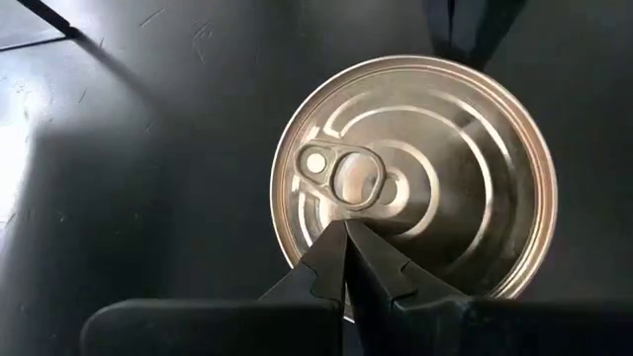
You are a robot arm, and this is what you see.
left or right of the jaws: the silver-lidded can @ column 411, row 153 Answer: right
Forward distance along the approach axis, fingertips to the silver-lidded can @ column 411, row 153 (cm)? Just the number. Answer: 2.2
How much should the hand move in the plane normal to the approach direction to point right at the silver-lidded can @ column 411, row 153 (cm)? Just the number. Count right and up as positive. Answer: [2.5, 2.3]
